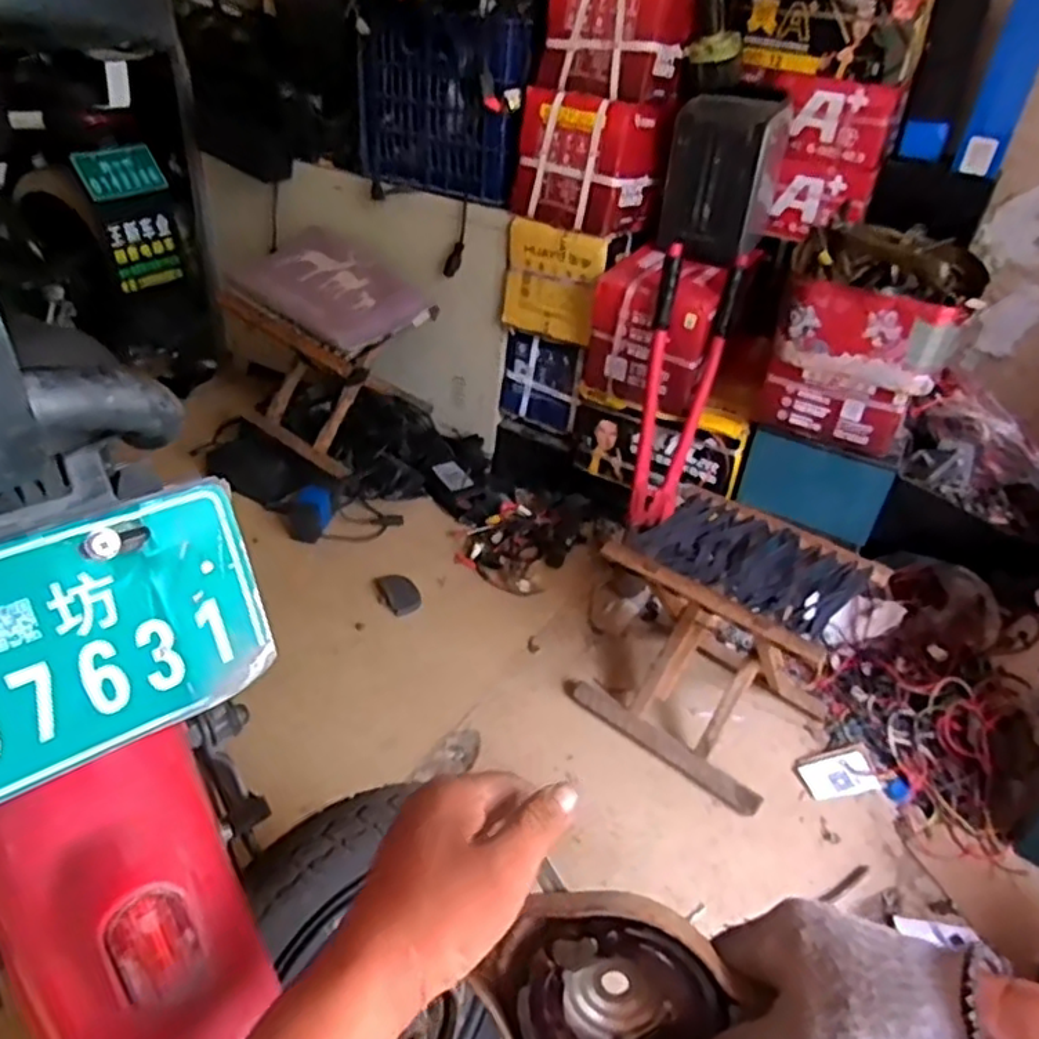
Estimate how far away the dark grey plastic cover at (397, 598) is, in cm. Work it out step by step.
Edges: (376, 595), (421, 595)
Actual size ≈ 7.7 cm
Apparent size = 421 − 376 = 45 px
Focal length ≈ 770 px
Depth = focal length × actual size / apparent size = 770 × 7.7 / 45 = 131.8 cm
